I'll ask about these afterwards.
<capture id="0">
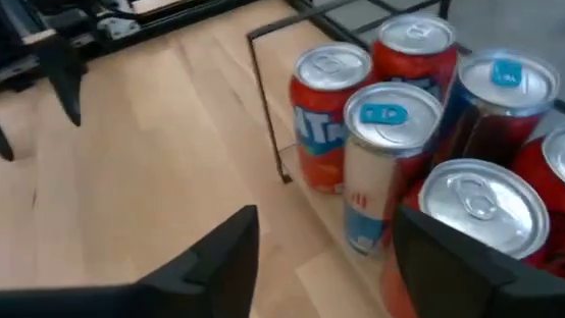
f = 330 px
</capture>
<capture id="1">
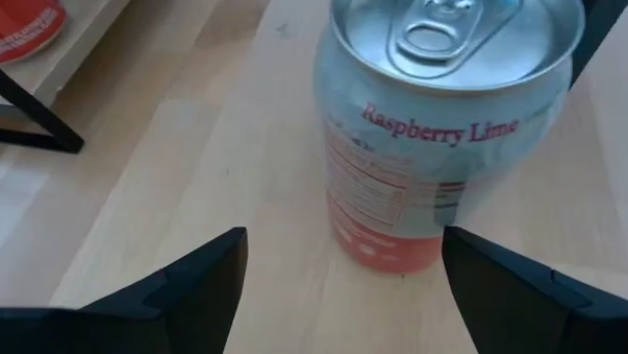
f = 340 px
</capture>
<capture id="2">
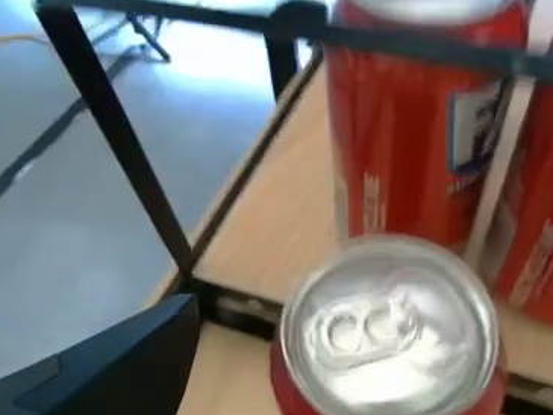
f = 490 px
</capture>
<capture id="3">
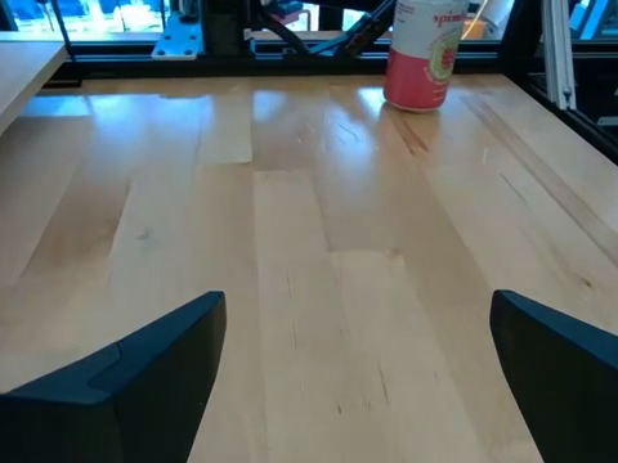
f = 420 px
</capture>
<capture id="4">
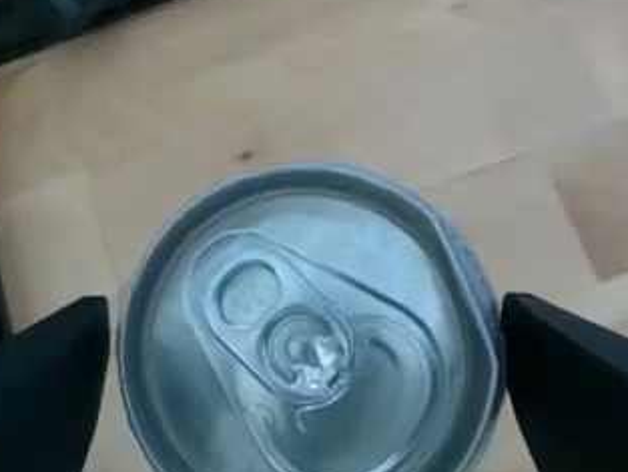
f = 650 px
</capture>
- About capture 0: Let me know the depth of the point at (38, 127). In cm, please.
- about 50.5 cm
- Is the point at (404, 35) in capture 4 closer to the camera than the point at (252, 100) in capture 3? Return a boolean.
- true
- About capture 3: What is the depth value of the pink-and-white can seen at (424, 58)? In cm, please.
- about 38.9 cm
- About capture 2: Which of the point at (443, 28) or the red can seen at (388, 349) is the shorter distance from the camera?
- the red can seen at (388, 349)
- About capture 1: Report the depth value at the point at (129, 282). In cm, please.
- about 17.5 cm
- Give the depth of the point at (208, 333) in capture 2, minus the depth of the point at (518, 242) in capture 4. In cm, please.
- 4.2 cm
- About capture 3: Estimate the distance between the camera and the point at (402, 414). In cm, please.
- about 19.3 cm
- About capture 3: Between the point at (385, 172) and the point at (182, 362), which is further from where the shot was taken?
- the point at (385, 172)
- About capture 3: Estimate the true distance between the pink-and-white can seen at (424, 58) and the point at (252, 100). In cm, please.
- about 17.6 cm
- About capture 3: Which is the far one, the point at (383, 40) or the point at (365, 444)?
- the point at (383, 40)
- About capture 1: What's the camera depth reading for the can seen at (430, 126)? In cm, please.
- about 7.9 cm
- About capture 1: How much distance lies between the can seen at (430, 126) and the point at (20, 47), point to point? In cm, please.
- about 23.1 cm
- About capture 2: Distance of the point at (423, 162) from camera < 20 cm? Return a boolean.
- true
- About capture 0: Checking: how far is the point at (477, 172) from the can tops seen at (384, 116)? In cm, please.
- about 5.3 cm
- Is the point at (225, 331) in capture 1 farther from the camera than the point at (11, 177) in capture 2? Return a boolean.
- false
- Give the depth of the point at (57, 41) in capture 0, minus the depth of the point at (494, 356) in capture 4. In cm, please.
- 20.8 cm
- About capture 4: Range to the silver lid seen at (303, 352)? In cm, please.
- about 10.0 cm
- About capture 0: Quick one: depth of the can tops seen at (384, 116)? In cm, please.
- about 17.5 cm
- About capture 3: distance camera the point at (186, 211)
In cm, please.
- about 29.8 cm
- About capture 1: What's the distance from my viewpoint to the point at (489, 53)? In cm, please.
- about 8.0 cm
